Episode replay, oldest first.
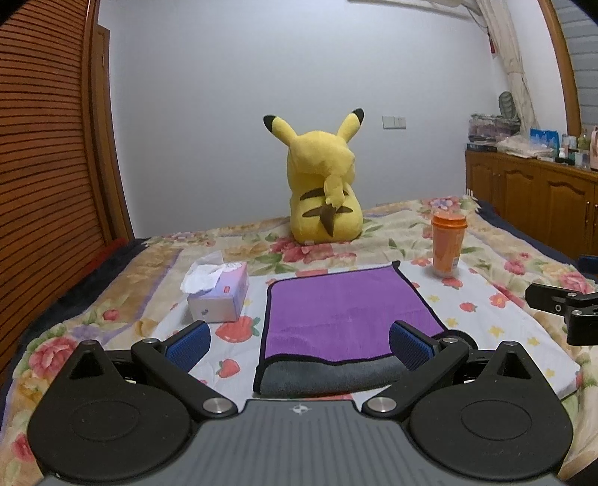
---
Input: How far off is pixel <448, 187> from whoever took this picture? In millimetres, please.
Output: 1893
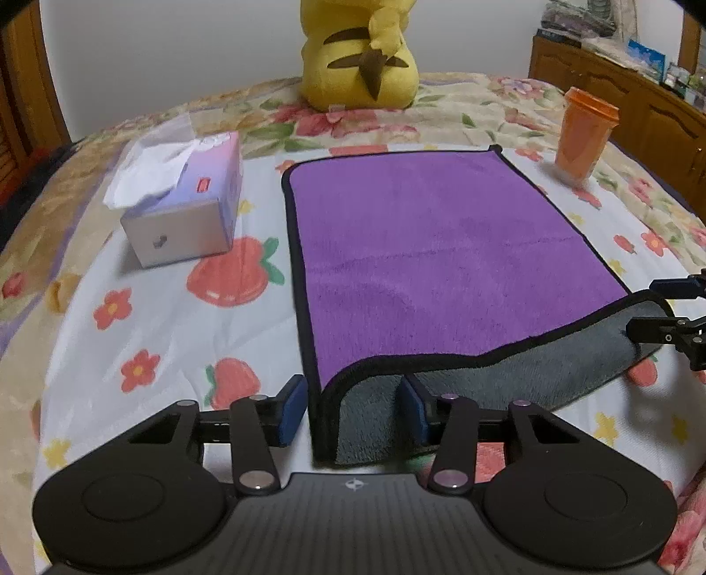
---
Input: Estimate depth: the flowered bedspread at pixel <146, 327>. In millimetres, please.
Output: 213
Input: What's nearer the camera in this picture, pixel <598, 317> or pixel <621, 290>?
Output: pixel <598, 317>
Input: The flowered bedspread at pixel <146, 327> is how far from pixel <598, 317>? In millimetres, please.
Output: 350
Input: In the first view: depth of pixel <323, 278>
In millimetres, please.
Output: 626
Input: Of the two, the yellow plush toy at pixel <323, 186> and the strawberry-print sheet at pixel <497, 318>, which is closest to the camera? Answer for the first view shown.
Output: strawberry-print sheet
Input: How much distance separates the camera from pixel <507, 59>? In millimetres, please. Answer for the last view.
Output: 1340
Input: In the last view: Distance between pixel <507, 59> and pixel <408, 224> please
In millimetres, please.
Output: 1893
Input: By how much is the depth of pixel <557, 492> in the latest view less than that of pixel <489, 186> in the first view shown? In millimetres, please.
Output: 1542
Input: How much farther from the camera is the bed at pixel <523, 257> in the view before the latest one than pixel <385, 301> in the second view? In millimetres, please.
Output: 404
